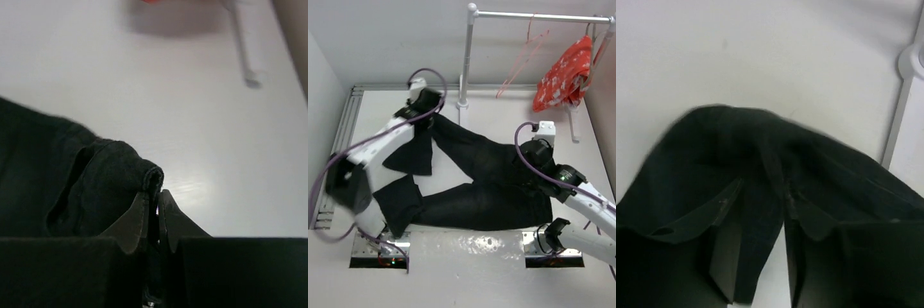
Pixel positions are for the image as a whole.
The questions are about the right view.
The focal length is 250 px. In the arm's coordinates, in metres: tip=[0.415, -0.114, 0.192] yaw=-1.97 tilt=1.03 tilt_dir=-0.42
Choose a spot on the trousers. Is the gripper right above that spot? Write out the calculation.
Trousers: at (733, 154)
Going straight down, the gripper lands at: (761, 185)
Gap right in the image: about -0.035 m
Gap up in the image: about 0.039 m
Image right, in the arm's axes = (cos(yaw), sin(yaw)) = (cos(-1.97), sin(-1.97)) = (-0.389, -0.921)
Image up, in the arm's axes = (-sin(yaw), cos(yaw)) = (0.921, -0.389)
Move = gap right * image right + gap up * image up = -0.035 * (-0.389, -0.921) + 0.039 * (0.921, -0.389) = (0.050, 0.017) m
New position = tip + move = (0.415, -0.114) + (0.050, 0.017) = (0.465, -0.097) m
Distance to move = sqrt(0.050^2 + 0.017^2) = 0.053 m
Lined up (within 0.02 m)? 0.053 >= 0.02, so no
